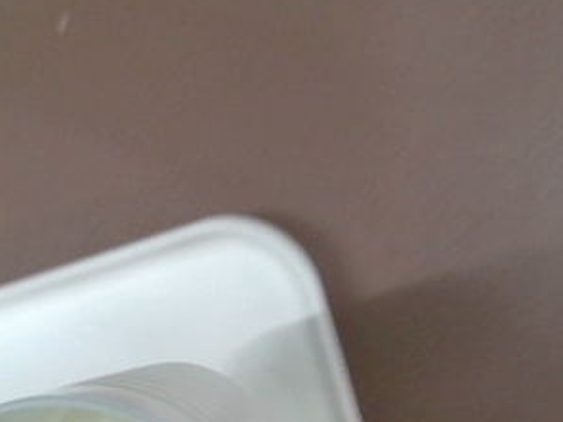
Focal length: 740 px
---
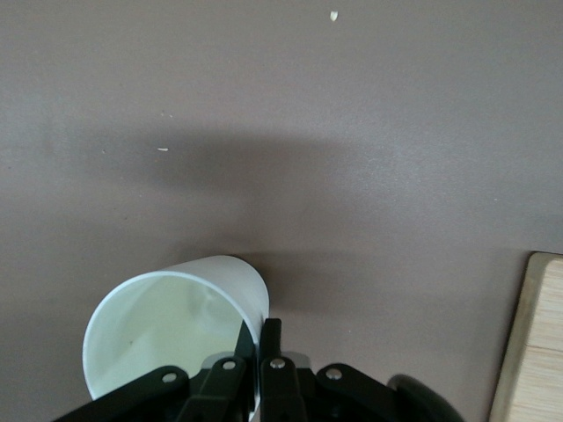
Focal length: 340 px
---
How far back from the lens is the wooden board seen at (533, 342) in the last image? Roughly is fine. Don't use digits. nineteen centimetres
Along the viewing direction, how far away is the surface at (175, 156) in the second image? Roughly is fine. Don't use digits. twenty-one centimetres
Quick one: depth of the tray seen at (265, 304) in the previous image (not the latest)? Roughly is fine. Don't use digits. twenty-five centimetres
